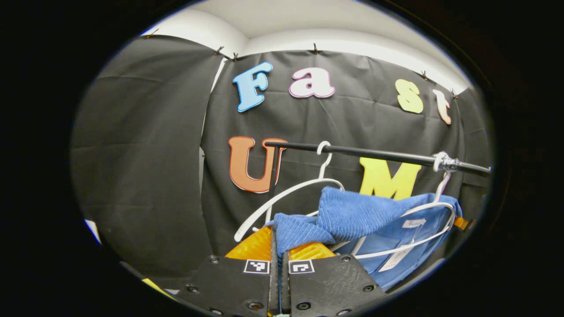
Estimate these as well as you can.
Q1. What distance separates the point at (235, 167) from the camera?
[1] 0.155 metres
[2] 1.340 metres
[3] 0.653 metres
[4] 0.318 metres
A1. [3] 0.653 metres

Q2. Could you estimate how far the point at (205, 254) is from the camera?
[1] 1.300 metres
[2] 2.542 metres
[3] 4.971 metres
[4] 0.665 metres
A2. [4] 0.665 metres

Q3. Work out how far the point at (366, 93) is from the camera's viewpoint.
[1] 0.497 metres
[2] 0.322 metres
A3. [1] 0.497 metres

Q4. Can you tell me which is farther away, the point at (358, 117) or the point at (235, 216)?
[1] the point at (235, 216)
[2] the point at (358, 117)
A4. [1] the point at (235, 216)

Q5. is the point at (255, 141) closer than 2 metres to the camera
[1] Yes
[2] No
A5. [1] Yes

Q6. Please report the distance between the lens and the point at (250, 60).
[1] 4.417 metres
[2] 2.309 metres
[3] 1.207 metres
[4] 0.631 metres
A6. [4] 0.631 metres

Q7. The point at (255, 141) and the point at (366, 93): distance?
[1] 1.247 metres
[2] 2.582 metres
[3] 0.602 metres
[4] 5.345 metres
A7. [3] 0.602 metres

